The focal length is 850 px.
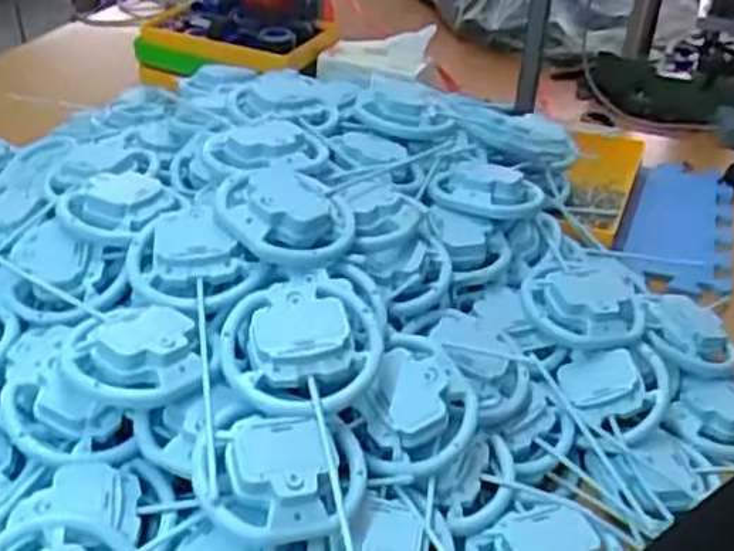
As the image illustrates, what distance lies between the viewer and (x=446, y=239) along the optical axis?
2.406ft

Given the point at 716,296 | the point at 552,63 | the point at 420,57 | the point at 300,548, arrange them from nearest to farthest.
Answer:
the point at 300,548
the point at 716,296
the point at 420,57
the point at 552,63

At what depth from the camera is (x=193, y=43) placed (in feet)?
4.00

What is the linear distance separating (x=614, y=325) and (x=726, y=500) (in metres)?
0.32

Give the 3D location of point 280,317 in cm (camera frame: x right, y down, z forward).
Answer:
(-5.6, 2.7, 54.9)

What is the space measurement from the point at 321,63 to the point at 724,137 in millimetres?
647

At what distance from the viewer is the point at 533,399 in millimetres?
683

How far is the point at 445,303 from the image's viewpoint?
702 mm

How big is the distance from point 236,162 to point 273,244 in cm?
12.3

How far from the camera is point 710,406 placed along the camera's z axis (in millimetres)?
725

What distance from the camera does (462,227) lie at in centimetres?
74.4

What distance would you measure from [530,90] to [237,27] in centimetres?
54.4

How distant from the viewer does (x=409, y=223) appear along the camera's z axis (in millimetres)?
691

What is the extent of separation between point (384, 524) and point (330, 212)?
23.1 cm

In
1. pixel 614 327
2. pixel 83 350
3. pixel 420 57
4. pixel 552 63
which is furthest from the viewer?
pixel 552 63

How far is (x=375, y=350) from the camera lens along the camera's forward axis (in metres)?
0.56

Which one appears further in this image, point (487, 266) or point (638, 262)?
point (638, 262)

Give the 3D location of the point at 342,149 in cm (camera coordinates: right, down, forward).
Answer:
(-2.2, -11.4, 77.1)

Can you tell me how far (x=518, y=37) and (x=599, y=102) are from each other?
0.24 metres

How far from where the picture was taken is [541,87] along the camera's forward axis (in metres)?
1.51

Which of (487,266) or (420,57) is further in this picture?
(420,57)

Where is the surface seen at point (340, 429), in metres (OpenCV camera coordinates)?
(-0.017, 0.099, 0.546)
